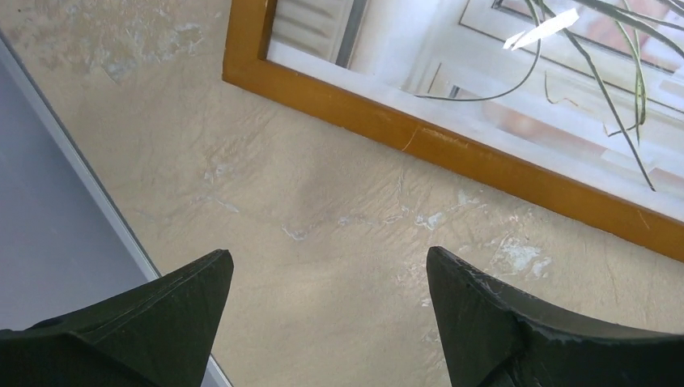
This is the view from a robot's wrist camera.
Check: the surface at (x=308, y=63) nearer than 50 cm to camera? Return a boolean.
True

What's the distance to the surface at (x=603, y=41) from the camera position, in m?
About 0.187 m

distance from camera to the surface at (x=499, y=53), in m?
About 0.196 m

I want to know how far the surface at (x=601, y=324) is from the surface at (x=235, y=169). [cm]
About 20.8 cm

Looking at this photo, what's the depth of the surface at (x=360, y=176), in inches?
About 8.7 in

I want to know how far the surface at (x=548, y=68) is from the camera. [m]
About 0.194 m

